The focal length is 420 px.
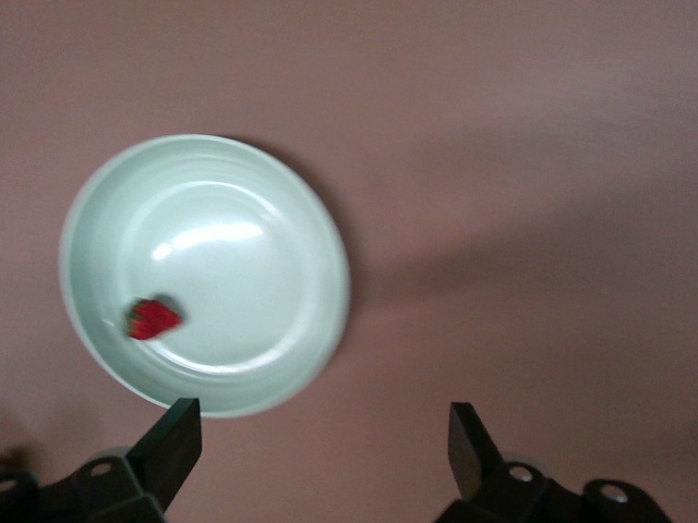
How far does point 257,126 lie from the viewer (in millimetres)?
292

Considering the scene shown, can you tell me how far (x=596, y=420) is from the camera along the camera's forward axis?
31.8 centimetres

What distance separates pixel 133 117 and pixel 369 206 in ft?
0.584

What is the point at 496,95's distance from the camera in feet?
0.917

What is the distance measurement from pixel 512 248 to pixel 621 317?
0.095 m

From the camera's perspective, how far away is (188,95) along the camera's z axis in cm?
29.1

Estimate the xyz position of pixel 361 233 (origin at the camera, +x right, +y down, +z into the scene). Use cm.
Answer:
(0.6, -2.3, 30.2)

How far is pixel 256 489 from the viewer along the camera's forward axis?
1.134ft

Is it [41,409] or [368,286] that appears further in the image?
[41,409]

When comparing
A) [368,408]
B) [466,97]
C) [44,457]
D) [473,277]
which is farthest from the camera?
[44,457]

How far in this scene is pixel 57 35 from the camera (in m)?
0.289

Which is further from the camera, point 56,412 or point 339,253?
point 56,412

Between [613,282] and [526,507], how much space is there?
0.256 metres

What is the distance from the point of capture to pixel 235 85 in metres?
0.288

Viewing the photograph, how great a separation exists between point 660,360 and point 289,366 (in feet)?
0.889

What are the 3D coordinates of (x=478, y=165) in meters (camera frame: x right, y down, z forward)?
(0.086, -0.069, 0.288)

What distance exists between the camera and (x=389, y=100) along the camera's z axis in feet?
0.932

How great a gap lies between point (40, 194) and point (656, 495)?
0.522 metres

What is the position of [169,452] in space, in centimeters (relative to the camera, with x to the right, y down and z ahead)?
(-5.5, 5.6, 12.5)

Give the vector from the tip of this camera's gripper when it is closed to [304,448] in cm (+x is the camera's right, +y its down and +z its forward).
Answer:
(-2.8, 8.3, 17.2)

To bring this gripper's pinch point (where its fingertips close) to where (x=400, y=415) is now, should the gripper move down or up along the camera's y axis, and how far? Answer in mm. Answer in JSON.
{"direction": "down", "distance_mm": 53}

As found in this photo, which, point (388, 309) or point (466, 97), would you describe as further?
point (388, 309)

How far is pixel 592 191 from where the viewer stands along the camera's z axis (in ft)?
0.942

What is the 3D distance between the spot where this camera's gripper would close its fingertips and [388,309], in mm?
154

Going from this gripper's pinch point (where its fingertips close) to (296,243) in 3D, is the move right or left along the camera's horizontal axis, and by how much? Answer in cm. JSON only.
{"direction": "left", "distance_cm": 2.9}

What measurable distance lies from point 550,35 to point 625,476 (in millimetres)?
329

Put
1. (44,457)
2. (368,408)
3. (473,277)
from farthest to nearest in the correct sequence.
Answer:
1. (44,457)
2. (368,408)
3. (473,277)
